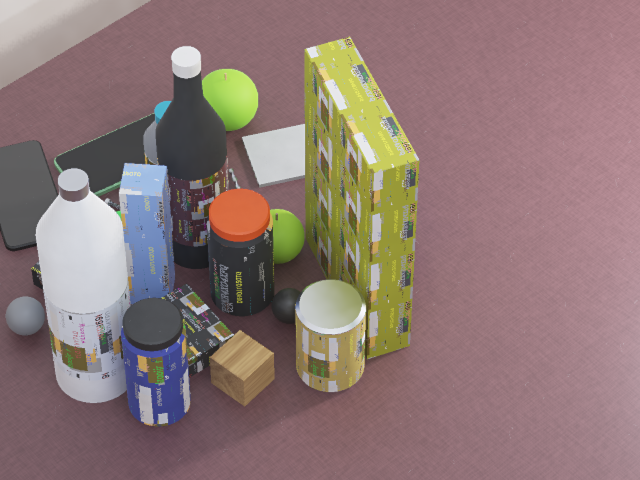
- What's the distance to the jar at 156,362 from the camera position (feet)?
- 7.7 feet
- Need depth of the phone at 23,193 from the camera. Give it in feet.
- 8.7 feet
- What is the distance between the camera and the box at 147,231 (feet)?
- 8.1 feet
